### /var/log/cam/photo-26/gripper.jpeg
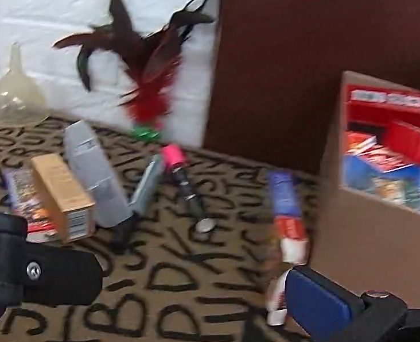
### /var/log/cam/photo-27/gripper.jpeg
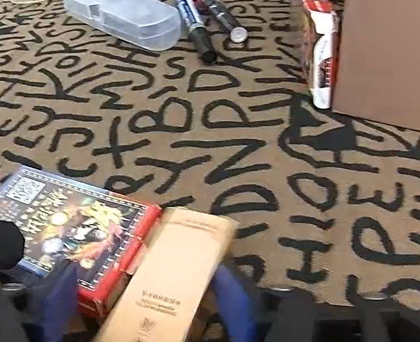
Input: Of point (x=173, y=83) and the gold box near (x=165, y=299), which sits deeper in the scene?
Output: point (x=173, y=83)
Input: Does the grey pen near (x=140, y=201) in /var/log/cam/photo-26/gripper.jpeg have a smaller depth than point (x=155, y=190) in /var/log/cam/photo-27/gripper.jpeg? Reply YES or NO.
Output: NO
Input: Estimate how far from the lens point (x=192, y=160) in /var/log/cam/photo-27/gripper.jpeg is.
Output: about 25.2 cm
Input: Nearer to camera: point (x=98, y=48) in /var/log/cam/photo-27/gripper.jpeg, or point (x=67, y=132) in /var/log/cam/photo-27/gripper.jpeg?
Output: point (x=67, y=132) in /var/log/cam/photo-27/gripper.jpeg
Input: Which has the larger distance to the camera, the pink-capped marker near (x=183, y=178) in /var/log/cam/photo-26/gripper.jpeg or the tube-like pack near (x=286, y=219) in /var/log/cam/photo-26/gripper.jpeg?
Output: the pink-capped marker
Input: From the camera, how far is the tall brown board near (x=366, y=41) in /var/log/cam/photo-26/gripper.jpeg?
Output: about 42.6 cm
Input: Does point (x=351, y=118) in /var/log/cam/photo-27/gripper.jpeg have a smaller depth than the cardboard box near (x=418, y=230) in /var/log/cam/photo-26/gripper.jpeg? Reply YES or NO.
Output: NO
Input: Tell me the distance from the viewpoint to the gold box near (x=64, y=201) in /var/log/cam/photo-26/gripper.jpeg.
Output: about 29.7 cm
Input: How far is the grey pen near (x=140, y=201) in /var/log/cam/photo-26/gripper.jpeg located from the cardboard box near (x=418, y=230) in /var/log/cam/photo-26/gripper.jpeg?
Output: about 23.0 cm
